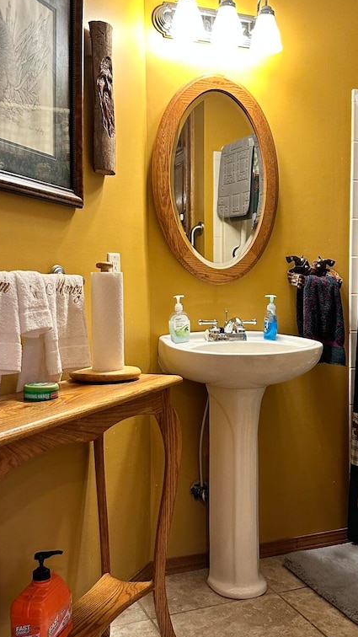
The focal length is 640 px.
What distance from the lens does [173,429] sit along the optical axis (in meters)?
1.86

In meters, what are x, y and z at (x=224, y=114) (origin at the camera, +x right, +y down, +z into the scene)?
(0.17, -0.75, 2.35)

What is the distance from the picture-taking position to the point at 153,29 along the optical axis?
2.25 m

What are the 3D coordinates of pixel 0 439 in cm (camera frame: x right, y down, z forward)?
(-31, 21, 114)

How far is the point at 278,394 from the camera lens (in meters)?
2.48

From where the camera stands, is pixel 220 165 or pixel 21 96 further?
pixel 220 165

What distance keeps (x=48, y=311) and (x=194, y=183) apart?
0.96 metres

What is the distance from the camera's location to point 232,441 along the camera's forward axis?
216 cm

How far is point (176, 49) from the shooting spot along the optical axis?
2.29 metres

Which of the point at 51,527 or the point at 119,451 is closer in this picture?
the point at 51,527

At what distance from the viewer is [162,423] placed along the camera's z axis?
184cm

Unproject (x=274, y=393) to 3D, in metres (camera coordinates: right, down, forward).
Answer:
(0.37, 0.29, 2.47)

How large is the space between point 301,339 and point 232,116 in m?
0.86

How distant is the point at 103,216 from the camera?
202 cm

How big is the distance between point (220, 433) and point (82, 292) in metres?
0.74

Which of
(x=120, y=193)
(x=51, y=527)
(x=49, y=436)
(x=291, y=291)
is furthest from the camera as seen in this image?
(x=291, y=291)

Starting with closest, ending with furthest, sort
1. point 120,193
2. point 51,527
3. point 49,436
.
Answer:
point 49,436 < point 51,527 < point 120,193

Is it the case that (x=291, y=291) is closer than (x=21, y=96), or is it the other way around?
(x=21, y=96)

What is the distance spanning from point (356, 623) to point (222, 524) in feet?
1.70

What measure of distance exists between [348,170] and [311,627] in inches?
65.9

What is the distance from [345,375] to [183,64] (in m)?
1.35

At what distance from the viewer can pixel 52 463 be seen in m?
1.78

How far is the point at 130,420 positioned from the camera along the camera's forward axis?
7.18ft
